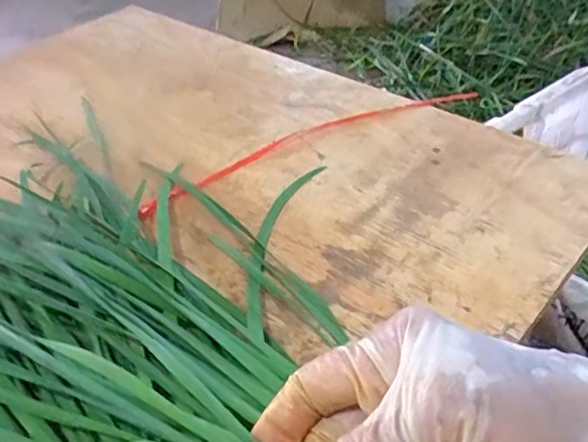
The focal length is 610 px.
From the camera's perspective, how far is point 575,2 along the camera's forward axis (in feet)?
4.799

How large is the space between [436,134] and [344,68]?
1.228m

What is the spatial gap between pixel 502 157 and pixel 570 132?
20.23 inches

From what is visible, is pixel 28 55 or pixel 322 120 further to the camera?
pixel 28 55

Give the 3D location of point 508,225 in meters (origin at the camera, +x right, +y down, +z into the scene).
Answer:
(0.149, 0.003, 0.427)

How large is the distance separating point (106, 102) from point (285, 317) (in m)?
0.312

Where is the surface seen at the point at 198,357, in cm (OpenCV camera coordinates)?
(-4.9, 6.9, 31.0)

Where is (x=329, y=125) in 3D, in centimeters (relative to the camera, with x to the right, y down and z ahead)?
(3.0, -8.2, 52.6)

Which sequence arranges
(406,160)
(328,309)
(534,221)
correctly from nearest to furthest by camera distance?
(328,309), (534,221), (406,160)

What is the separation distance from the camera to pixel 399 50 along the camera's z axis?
1606mm

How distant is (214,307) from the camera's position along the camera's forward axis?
355 mm

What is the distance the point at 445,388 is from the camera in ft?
0.584

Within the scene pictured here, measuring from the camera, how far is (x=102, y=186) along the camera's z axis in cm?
46.6

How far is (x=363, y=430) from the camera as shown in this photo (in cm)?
18.5

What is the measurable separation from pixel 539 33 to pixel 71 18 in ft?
4.690

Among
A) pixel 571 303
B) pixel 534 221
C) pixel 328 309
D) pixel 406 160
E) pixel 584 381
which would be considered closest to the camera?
pixel 584 381

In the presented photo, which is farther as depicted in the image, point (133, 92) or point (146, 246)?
point (133, 92)

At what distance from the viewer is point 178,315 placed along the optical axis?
33.4cm

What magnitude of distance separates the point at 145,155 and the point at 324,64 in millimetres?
1268

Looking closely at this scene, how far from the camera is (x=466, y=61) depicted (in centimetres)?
149.8

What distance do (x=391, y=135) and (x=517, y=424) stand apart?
14.65 inches

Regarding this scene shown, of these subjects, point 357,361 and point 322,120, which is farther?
point 322,120

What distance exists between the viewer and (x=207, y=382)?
0.299 m
